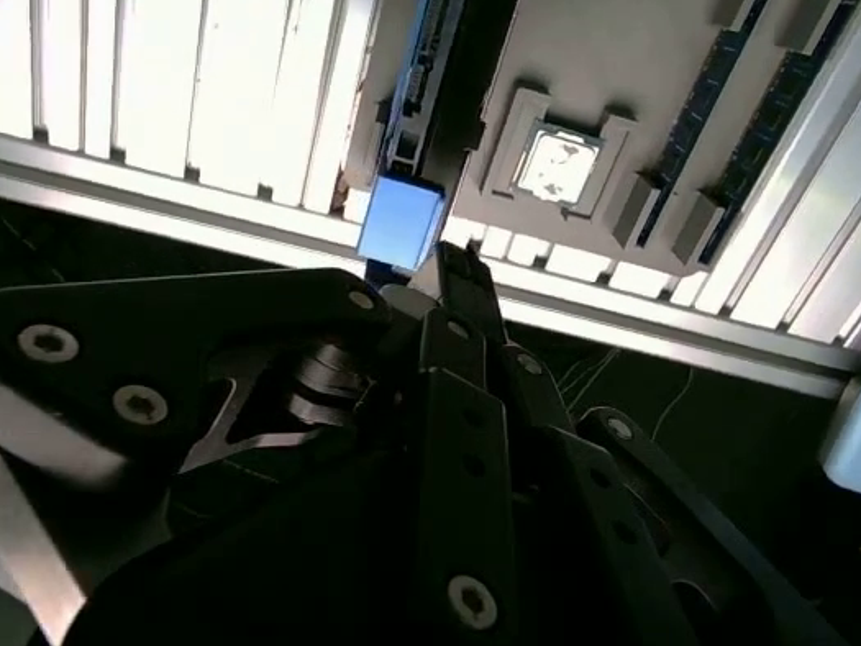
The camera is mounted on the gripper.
Measured from the camera, the closer of the disk and the processor chip is the disk.
The disk is roughly 2.1 centimetres across.
